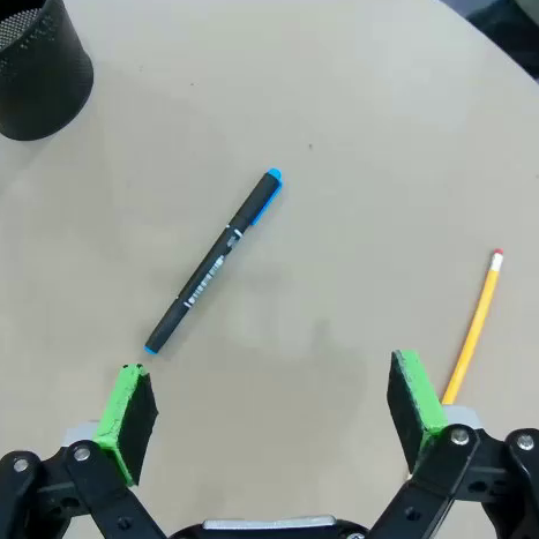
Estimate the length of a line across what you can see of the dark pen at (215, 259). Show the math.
Real size ~ 13.1 cm
Edge pixels: (148, 352), (279, 172)
Size in the image = sqrt((279 - 148)**2 + (352 - 172)**2) = 223 px
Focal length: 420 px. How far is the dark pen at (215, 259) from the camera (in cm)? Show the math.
Depth = focal length * real size / size in the image = 420 * 13.1 / 223 = 24.7 cm
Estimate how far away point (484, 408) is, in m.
0.264
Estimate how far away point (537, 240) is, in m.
0.282
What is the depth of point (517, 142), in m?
0.288
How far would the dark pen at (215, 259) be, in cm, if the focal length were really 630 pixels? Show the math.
Depth = focal length * real size / size in the image = 630 * 13.1 / 223 = 37.0 cm
